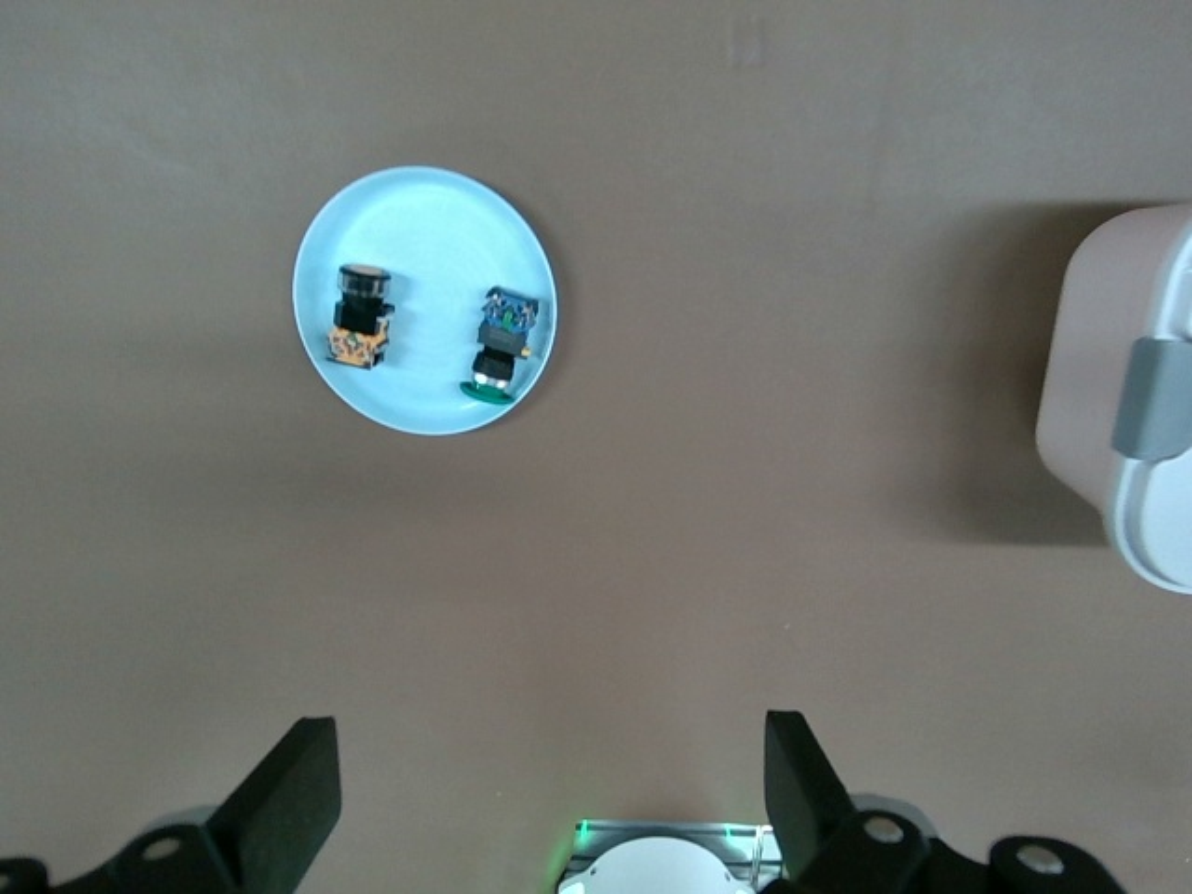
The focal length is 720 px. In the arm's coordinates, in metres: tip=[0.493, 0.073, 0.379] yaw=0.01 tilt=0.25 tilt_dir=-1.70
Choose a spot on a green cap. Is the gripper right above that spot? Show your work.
Green cap: at (487, 393)
Spot straight below the gripper: (603, 367)
Error right in the image: about -0.082 m
Error up in the image: about -0.012 m
Image right, in the arm's axes = (cos(yaw), sin(yaw)) = (cos(0.01), sin(0.01)) = (1.000, 0.010)
Image up, in the arm's axes = (-sin(yaw), cos(yaw)) = (-0.010, 1.000)
Move = error right * image right + error up * image up = -0.082 * (1.000, 0.010) + (-0.012) * (-0.010, 1.000) = (-0.082, -0.013) m
Goal = tip + move = (0.493, 0.073) + (-0.082, -0.013) = (0.411, 0.060) m
Length of the move = sqrt((-0.082)^2 + (-0.013)^2) = 0.083 m
Lined up (within 0.02 m)? 0.083 >= 0.02, so no
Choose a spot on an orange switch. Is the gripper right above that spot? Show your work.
Orange switch: at (358, 317)
Spot straight below the gripper: (603, 367)
Error right in the image: about -0.167 m
Error up in the image: about 0.045 m
Image right, in the arm's axes = (cos(yaw), sin(yaw)) = (cos(0.01), sin(0.01)) = (1.000, 0.010)
Image up, in the arm's axes = (-sin(yaw), cos(yaw)) = (-0.010, 1.000)
Move = error right * image right + error up * image up = -0.167 * (1.000, 0.010) + 0.045 * (-0.010, 1.000) = (-0.167, 0.043) m
Goal = tip + move = (0.493, 0.073) + (-0.167, 0.043) = (0.326, 0.116) m
Length of the move = sqrt((-0.167)^2 + 0.043^2) = 0.172 m
Lined up (within 0.02 m)? 0.172 >= 0.02, so no
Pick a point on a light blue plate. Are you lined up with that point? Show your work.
Light blue plate: at (431, 228)
Spot straight below the gripper: (603, 367)
Error right in the image: about -0.118 m
Error up in the image: about 0.101 m
Image right, in the arm's axes = (cos(yaw), sin(yaw)) = (cos(0.01), sin(0.01)) = (1.000, 0.010)
Image up, in the arm's axes = (-sin(yaw), cos(yaw)) = (-0.010, 1.000)
Move = error right * image right + error up * image up = -0.118 * (1.000, 0.010) + 0.101 * (-0.010, 1.000) = (-0.119, 0.100) m
Goal = tip + move = (0.493, 0.073) + (-0.119, 0.100) = (0.374, 0.173) m
Length of the move = sqrt((-0.119)^2 + 0.100^2) = 0.155 m
Lined up (within 0.02 m)? 0.155 >= 0.02, so no
